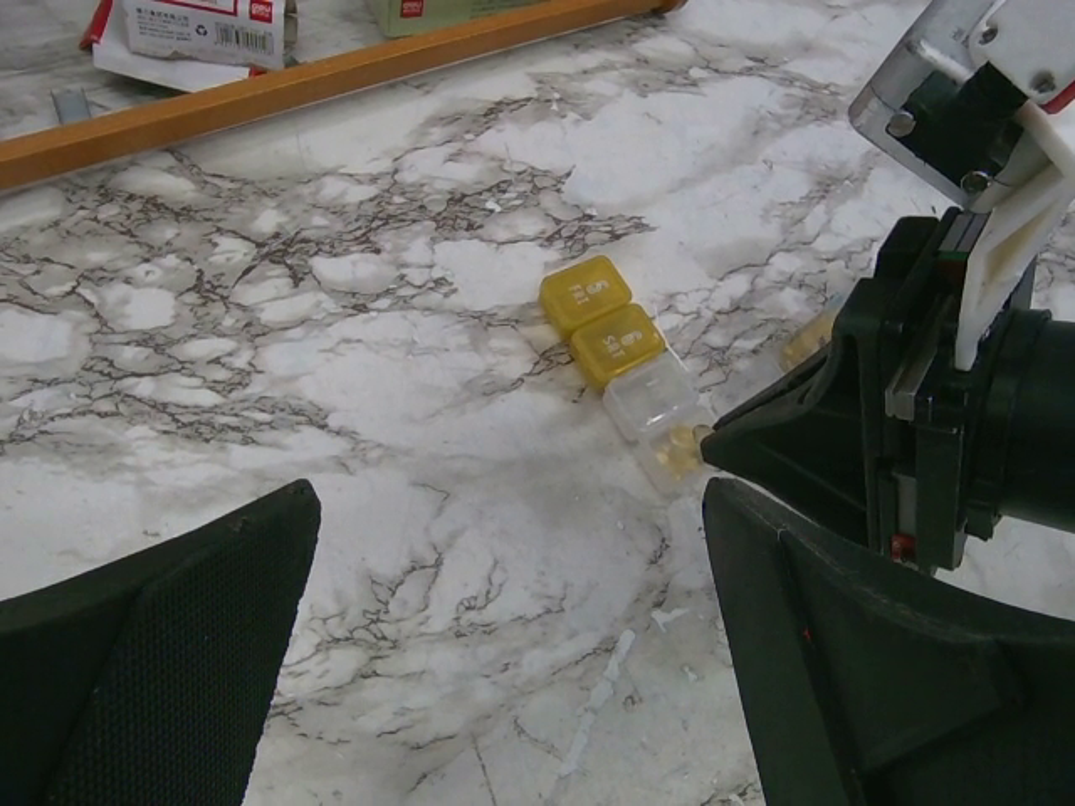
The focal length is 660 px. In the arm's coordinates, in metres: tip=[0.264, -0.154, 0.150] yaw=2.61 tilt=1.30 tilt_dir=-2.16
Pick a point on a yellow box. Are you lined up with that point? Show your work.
Yellow box: at (625, 340)
Spot straight below the gripper: (448, 588)
Gap right in the image ≈ 0.074 m
Gap up in the image ≈ 0.112 m
Image right, in the arm's axes = (cos(yaw), sin(yaw)) = (cos(2.61), sin(2.61)) = (-0.862, 0.507)
Image up, in the arm's axes = (-sin(yaw), cos(yaw)) = (-0.507, -0.862)
Move = gap right · image right + gap up · image up = 0.074 · (-0.862, 0.507) + 0.112 · (-0.507, -0.862) = (-0.121, -0.059) m
Goal = tip + move = (0.264, -0.154) + (-0.121, -0.059) = (0.143, -0.213) m
Length of the move = √((-0.121)² + (-0.059)²) = 0.135 m
Lined up (within 0.02 m)? 0.135 ≥ 0.02, so no
